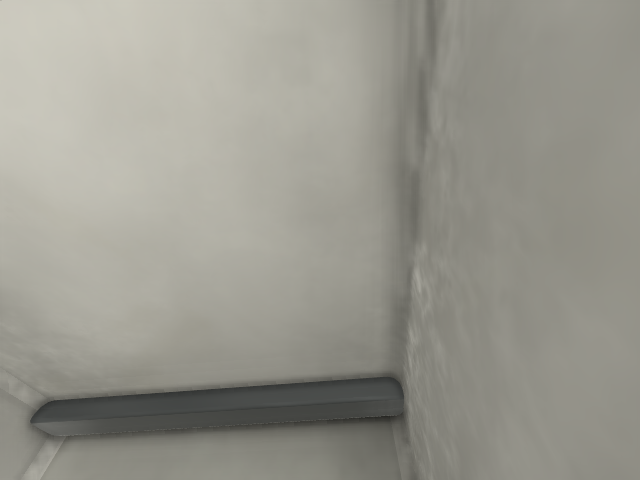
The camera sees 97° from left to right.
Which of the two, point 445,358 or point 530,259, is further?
point 445,358

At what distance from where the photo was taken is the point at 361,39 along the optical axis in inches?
11.25

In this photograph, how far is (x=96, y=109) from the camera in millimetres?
323

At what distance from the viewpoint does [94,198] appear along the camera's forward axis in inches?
15.38

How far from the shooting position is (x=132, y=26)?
0.912ft

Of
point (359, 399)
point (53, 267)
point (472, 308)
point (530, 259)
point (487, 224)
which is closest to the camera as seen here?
point (530, 259)

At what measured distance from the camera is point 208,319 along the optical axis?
21.65 inches

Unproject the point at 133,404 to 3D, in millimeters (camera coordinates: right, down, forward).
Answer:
(-463, 408, 709)

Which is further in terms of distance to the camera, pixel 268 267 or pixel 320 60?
pixel 268 267

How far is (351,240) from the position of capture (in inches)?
17.23

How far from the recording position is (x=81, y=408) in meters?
0.718

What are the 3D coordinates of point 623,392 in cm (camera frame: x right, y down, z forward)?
(12.3, 6.2, 11.5)

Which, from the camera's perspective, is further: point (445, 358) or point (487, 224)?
point (445, 358)

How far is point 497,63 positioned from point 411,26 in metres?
0.143

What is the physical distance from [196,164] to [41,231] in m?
0.275

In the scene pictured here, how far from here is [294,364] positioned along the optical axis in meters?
0.649

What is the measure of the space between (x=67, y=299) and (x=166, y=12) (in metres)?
0.507

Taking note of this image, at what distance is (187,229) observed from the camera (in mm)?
423

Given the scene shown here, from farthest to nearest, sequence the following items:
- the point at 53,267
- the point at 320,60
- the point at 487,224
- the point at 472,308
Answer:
the point at 53,267, the point at 320,60, the point at 472,308, the point at 487,224

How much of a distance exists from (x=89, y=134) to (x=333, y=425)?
755 millimetres

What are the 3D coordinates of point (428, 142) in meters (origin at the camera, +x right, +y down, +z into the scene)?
(0.119, -0.107, 0.312)

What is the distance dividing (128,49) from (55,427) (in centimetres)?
93.3

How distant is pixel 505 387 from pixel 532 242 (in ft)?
0.378
